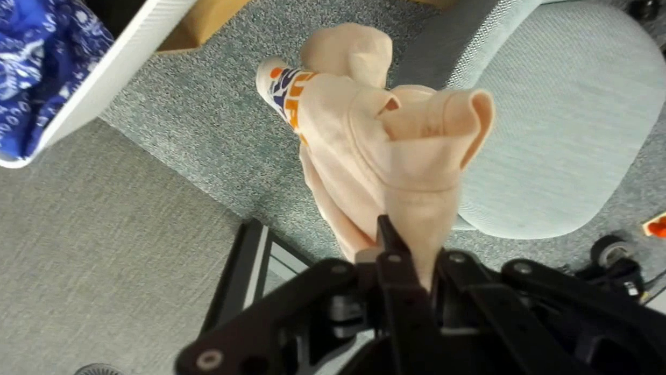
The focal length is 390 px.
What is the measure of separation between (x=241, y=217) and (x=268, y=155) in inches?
9.11

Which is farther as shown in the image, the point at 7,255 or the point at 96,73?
the point at 7,255

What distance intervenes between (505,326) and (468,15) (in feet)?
1.312

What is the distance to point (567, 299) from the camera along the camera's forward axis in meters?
0.109

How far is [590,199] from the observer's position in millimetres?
794

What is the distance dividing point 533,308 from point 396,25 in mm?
1115

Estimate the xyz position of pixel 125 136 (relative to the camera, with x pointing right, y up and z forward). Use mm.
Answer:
(-623, 152, 1185)

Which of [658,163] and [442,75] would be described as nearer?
[442,75]

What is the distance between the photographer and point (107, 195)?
1.251 m

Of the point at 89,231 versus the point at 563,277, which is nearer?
the point at 563,277

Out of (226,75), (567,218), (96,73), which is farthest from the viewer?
(226,75)

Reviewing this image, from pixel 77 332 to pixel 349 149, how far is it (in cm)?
167.4

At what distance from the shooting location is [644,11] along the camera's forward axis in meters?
1.090

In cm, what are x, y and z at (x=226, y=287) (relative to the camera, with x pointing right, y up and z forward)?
(-26.0, -24.4, 96.6)

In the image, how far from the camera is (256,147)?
3.970 feet

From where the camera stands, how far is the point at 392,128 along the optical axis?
166mm

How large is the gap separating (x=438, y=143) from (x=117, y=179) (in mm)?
1294

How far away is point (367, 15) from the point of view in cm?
109.5

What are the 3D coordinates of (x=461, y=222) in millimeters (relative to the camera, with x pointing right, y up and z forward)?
(275, -75, 845)

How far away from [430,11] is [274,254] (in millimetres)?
864

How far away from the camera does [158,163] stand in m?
1.217

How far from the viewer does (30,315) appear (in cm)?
141.2

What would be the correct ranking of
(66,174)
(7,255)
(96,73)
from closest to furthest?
(96,73)
(66,174)
(7,255)
